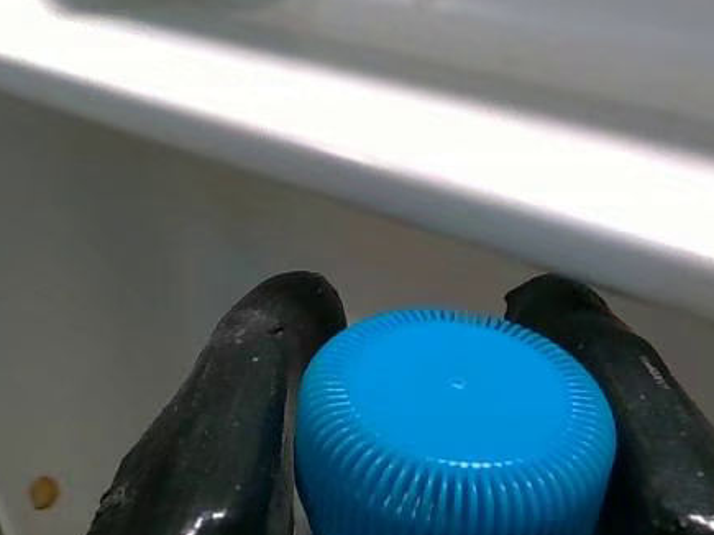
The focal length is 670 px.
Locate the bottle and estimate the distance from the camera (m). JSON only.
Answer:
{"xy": [455, 480], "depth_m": 0.057}

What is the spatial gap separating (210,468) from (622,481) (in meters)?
0.038

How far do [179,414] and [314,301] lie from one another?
28mm

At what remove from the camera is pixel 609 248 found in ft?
0.212

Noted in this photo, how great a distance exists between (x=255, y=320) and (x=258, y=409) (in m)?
0.016

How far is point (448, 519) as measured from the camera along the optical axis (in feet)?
0.185

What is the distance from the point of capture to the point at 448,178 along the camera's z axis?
0.242 feet

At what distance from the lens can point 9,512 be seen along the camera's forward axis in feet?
0.682

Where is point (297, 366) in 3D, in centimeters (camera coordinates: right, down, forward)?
(-0.7, 1.1, 7.4)

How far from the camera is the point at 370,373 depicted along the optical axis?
0.228 feet

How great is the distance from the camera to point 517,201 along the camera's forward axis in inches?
2.75

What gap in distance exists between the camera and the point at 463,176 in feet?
0.244

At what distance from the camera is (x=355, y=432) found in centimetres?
6.3

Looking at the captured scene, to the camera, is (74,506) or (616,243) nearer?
(616,243)

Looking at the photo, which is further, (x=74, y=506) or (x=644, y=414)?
(x=74, y=506)

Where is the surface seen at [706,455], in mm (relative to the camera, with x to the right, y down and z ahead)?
(32, 17, 61)

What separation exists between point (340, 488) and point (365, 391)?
1.0 cm

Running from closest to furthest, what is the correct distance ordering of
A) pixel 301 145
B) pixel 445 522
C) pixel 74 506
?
pixel 445 522
pixel 301 145
pixel 74 506
